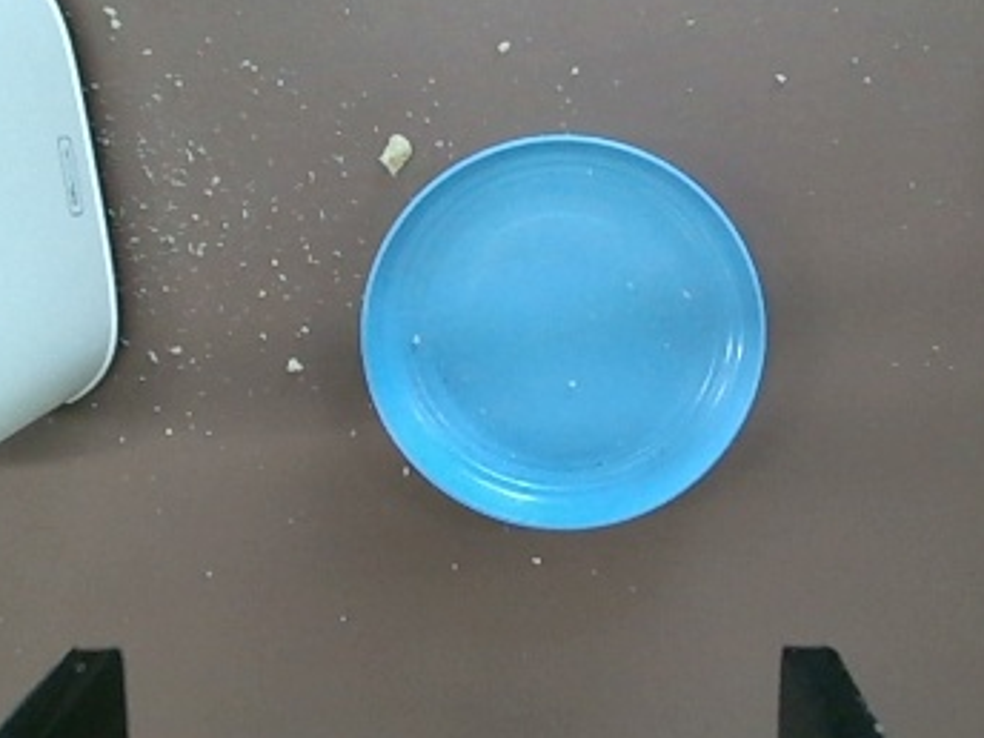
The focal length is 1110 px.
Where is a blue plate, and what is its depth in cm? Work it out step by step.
Position in the image: (564, 310)
Edge pixels: (364, 331), (765, 331)
Apparent size = 765 − 364 = 401 px
Physical size ≈ 19.6 cm
Depth = focal length × physical size / apparent size = 1110 × 19.6 / 401 = 54.3 cm
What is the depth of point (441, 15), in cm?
54.2
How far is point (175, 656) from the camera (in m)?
0.599
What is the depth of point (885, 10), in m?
0.537
